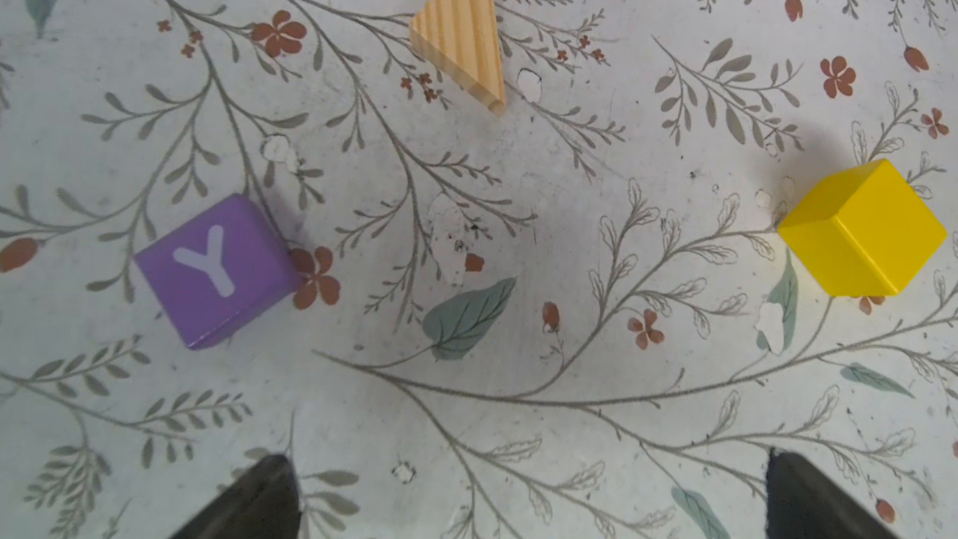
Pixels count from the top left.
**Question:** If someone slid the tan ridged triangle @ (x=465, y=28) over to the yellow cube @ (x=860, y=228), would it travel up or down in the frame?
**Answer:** Down

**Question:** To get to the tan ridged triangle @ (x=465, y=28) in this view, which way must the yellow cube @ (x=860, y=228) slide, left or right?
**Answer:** Left

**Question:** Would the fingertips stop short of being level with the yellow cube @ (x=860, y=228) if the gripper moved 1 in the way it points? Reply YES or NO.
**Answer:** YES

